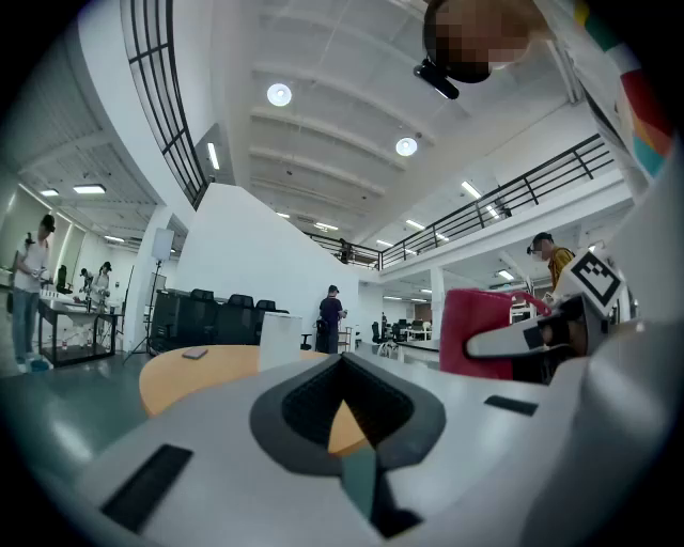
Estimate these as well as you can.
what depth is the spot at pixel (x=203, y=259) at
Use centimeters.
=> 259.0cm
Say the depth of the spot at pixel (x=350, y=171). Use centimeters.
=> 567.6cm
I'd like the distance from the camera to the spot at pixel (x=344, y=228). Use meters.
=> 9.399m
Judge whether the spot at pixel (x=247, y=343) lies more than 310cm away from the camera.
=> No
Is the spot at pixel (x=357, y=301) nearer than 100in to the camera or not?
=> No
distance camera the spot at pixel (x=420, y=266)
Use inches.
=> 179.5in
